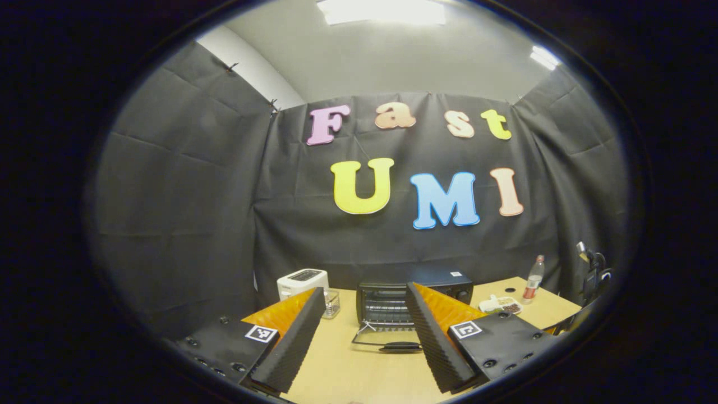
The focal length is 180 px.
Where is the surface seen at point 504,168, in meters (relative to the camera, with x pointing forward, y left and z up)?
(0.833, -0.918, 0.263)

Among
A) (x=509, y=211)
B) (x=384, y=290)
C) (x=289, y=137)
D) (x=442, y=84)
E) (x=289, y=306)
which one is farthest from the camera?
(x=442, y=84)

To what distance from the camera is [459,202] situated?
2.825 ft

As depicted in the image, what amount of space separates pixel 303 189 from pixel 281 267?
555mm

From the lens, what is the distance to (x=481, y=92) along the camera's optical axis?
1.30m

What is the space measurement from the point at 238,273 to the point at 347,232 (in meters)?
0.69

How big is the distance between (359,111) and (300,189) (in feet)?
2.47

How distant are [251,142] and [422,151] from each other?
3.745ft

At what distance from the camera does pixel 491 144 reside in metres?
0.89

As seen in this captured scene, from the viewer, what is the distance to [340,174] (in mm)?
1019

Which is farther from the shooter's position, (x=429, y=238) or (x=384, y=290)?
(x=429, y=238)

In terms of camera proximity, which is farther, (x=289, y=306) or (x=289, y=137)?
(x=289, y=137)

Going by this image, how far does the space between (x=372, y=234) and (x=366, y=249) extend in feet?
0.31

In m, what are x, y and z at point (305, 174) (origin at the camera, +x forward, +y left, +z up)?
(1.064, 0.334, 0.219)

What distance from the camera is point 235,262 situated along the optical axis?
2.504ft

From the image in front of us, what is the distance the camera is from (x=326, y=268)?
926 millimetres

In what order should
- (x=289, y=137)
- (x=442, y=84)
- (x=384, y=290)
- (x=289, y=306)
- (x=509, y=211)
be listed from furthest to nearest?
(x=442, y=84), (x=289, y=137), (x=509, y=211), (x=384, y=290), (x=289, y=306)

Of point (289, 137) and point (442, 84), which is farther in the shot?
point (442, 84)

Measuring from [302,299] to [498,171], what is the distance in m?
1.20

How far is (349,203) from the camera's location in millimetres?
969

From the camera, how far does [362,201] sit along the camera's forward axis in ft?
3.15

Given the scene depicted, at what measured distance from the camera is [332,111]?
116.9 centimetres

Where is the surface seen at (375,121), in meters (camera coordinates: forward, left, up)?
(1.084, -0.110, 0.641)
